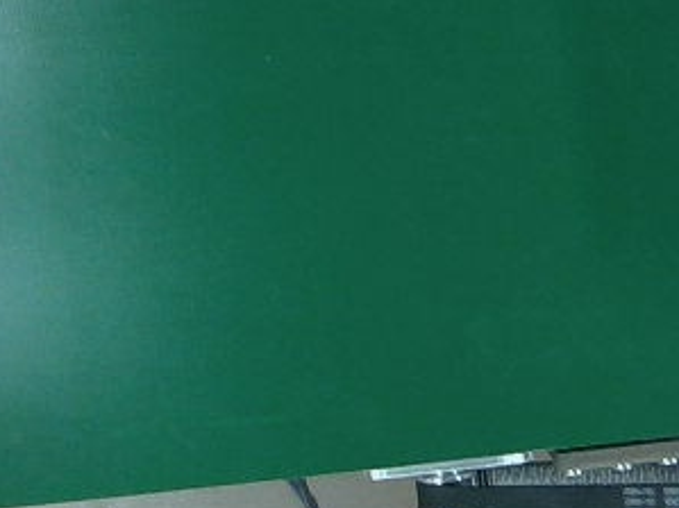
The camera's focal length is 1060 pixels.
Need depth of the spot at (171,207) from the camera. 308mm
I want to know how far the spot at (32,23) is from the camera. 305mm
How far away from the viewer does the spot at (362,23) sit? 299mm
Measure the straight-line distance from the spot at (391,386) to the spot at (555,438). 49mm
Camera distance of the spot at (294,69)? 302mm
Determine whether the spot at (391,386) is located at a distance greater than 700mm from the camera. (yes/no) No
please estimate depth for the spot at (555,438) 304mm
